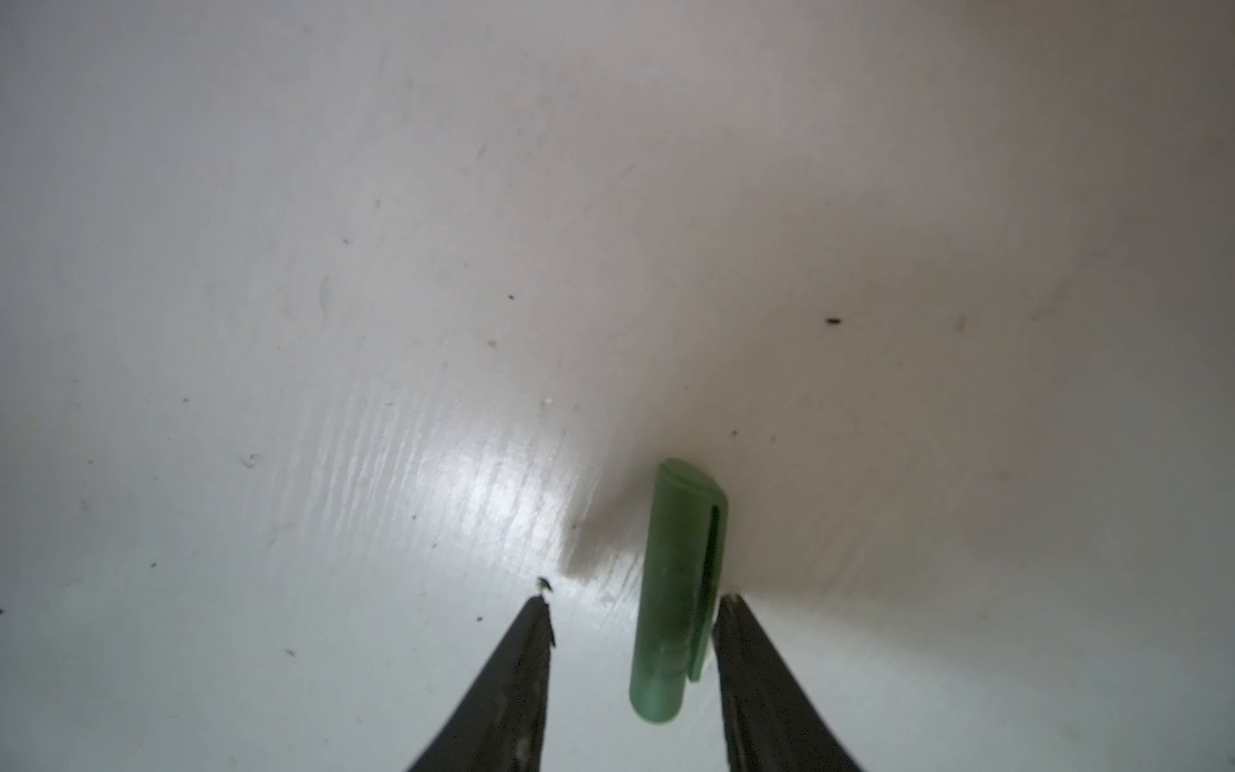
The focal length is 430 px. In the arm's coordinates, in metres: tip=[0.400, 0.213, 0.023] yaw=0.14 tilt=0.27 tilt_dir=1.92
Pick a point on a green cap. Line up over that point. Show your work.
Green cap: at (679, 587)
Spot straight below the gripper: (629, 601)
Offset right in the image ≈ 0.011 m
Offset up in the image ≈ 0.007 m
Image right, in the arm's axes = (cos(yaw), sin(yaw)) = (cos(0.14), sin(0.14)) = (0.990, 0.140)
Image up, in the arm's axes = (-sin(yaw), cos(yaw)) = (-0.140, 0.990)
Move = offset right × image right + offset up × image up = 0.011 × (0.990, 0.140) + 0.007 × (-0.140, 0.990) = (0.010, 0.008) m
Goal = tip + move = (0.400, 0.213) + (0.010, 0.008) = (0.410, 0.221) m
Length of the move = √(0.010² + 0.008²) = 0.013 m
Lined up to begin with (within 0.02 m)? 0.013 < 0.02, so yes
